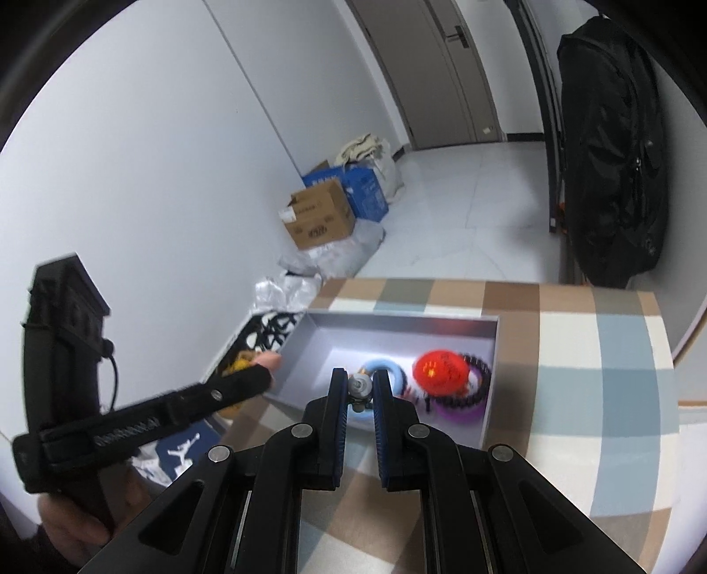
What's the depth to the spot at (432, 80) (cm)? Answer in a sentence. The distance from the camera to the spot at (432, 80) is 159.5 cm.
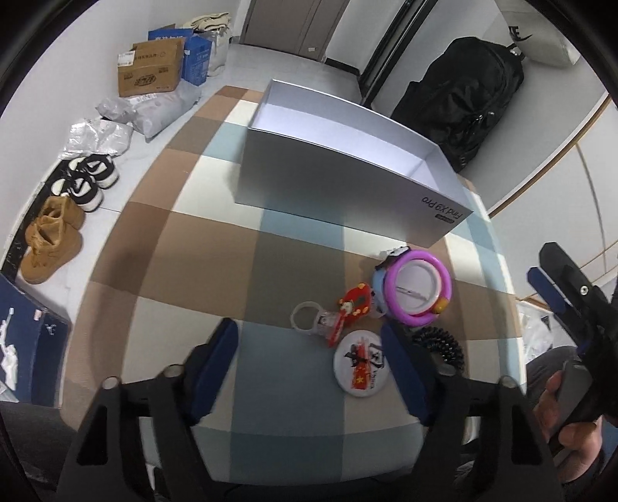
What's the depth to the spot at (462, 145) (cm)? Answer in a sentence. The distance from the camera to the spot at (462, 145) is 40.1 cm.
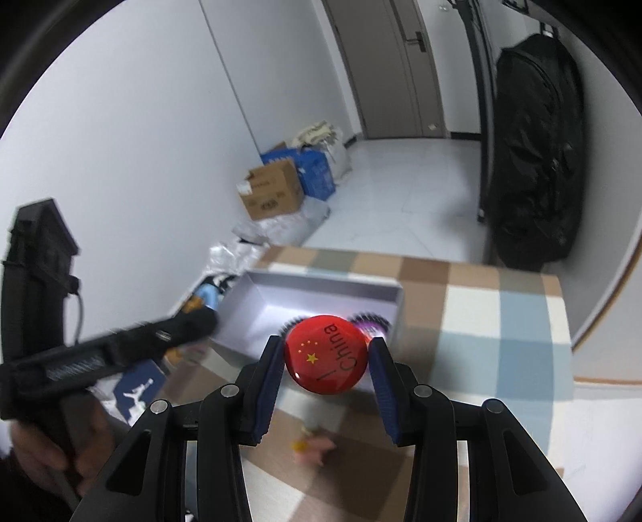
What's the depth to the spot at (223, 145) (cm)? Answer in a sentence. The distance from the camera to the spot at (223, 145) is 100.9 cm.
